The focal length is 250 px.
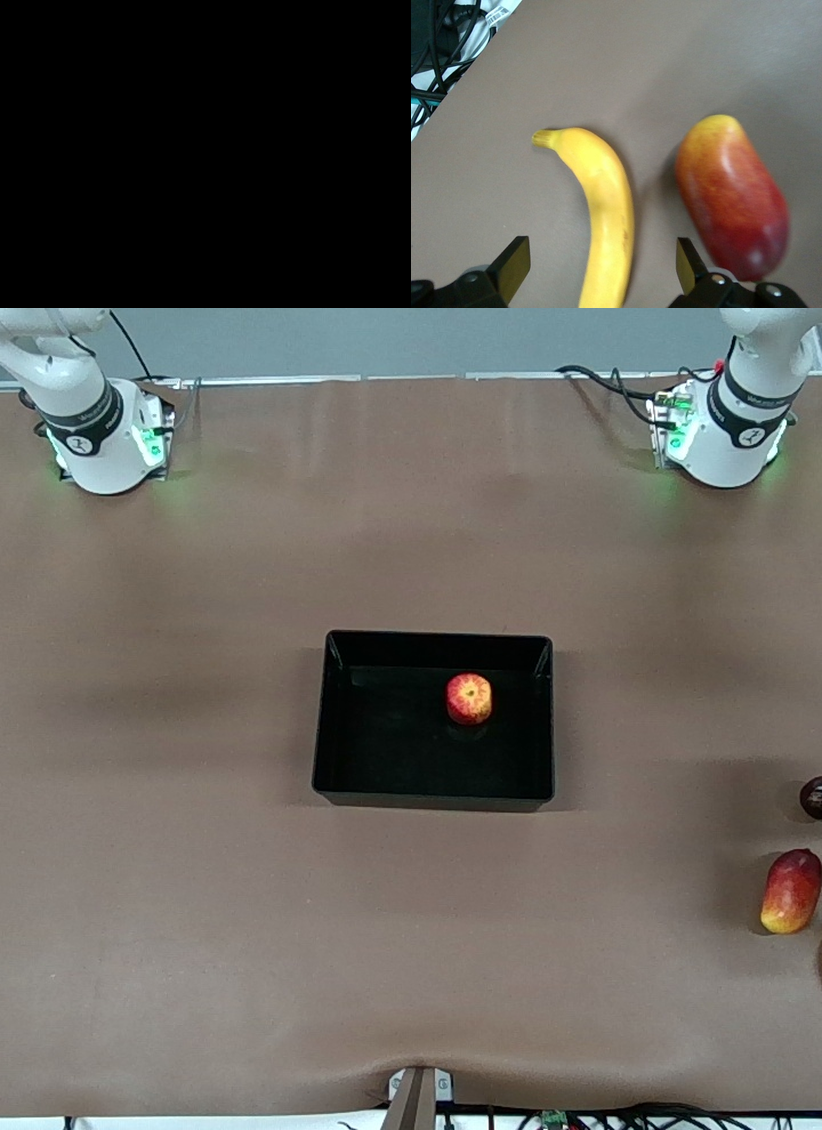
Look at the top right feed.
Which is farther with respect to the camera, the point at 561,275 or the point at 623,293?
the point at 561,275

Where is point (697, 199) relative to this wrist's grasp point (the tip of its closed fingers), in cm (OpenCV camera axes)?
(6.5, -3.3, 0.7)

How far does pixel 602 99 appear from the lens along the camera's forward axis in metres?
0.235

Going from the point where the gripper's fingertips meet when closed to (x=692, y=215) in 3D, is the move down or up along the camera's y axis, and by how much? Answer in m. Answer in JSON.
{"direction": "up", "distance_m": 0.020}

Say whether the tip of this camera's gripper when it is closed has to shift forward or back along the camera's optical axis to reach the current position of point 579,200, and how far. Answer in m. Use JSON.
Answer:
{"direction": "forward", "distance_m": 0.075}

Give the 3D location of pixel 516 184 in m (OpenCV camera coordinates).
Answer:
(-0.103, 0.029, 0.251)

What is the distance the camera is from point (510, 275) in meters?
0.125

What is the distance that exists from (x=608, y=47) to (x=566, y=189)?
14.0cm

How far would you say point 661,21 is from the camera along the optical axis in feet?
0.735

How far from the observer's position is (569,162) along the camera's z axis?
0.214 meters

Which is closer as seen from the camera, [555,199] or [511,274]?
[511,274]

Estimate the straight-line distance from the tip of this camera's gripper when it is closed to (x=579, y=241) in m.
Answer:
0.082

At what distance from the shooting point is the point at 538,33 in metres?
0.247

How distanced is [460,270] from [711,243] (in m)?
0.257

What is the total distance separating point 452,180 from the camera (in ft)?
0.870

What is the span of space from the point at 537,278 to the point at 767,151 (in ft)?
0.804

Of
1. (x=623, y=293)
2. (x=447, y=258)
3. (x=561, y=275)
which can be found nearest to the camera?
(x=623, y=293)

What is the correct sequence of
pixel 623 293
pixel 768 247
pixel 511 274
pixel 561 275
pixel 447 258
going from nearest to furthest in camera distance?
pixel 511 274 < pixel 768 247 < pixel 623 293 < pixel 561 275 < pixel 447 258

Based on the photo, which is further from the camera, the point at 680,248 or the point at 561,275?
the point at 561,275

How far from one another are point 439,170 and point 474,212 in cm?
6.2

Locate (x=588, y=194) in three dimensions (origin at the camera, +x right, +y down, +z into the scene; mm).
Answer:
(-25, 31, 206)

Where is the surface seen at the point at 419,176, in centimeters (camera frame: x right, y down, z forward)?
(-22.0, 2.2, 27.3)

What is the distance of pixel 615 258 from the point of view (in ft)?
0.646

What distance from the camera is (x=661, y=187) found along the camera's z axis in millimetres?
225

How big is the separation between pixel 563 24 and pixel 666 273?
0.838ft

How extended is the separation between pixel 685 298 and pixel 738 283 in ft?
0.111

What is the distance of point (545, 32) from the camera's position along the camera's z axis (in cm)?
24.5
